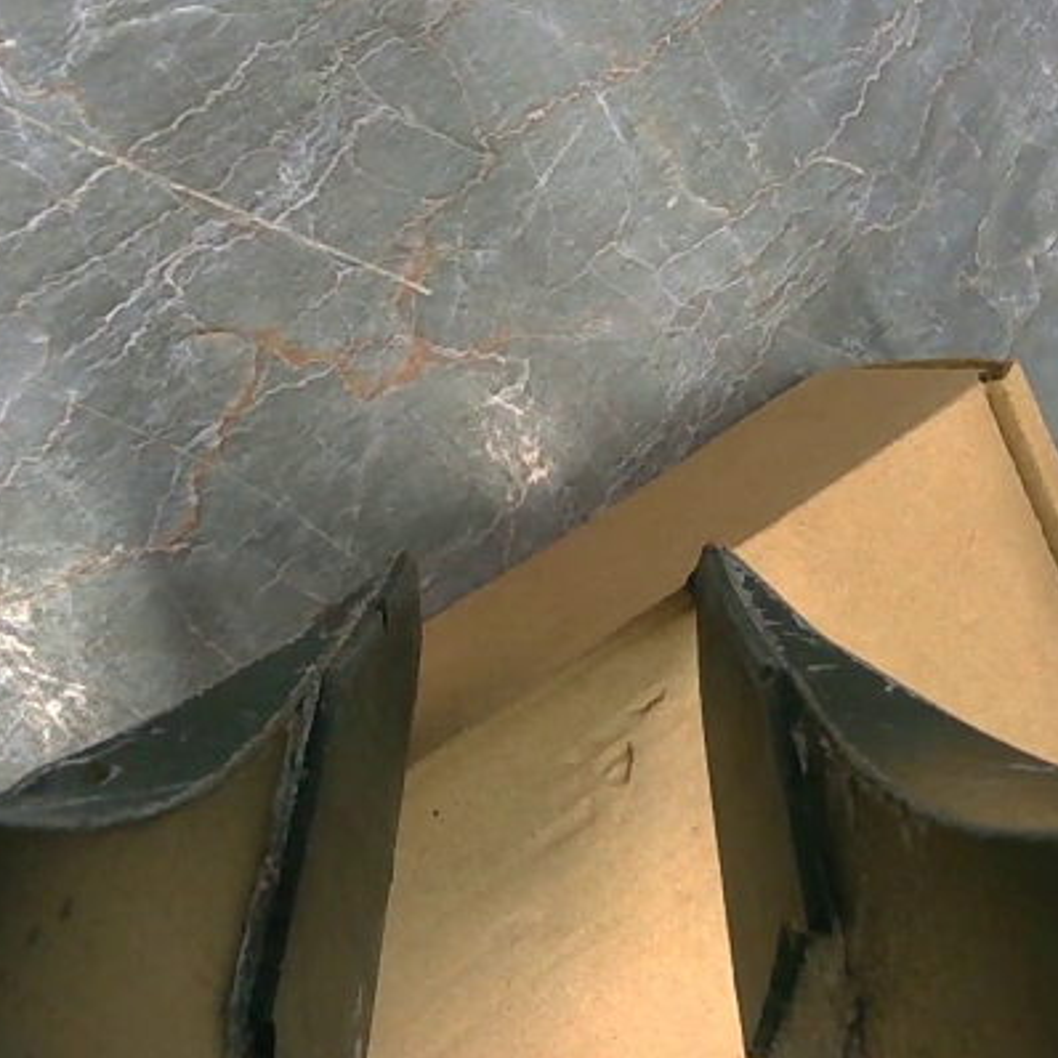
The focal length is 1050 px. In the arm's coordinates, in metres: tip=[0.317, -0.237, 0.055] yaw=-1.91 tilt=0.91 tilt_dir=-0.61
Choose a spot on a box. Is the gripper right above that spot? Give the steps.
Box: at (905, 503)
Going straight down, the gripper lands at: (474, 552)
Gap right in the image ≈ 0.056 m
Gap up in the image ≈ 0.010 m
Image right, in the arm's axes = (cos(yaw), sin(yaw)) = (cos(-1.91), sin(-1.91)) = (-0.333, -0.943)
Image up, in the arm's axes = (-sin(yaw), cos(yaw)) = (0.943, -0.333)
Move = gap right · image right + gap up · image up = 0.056 · (-0.333, -0.943) + 0.010 · (0.943, -0.333) = (-0.009, -0.056) m
Target = tip + move = (0.317, -0.237) + (-0.009, -0.056) = (0.308, -0.293) m
Length of the move = √((-0.009)² + (-0.056)²) = 0.057 m
Lined up (within 0.02 m)? 0.057 ≥ 0.02, so no
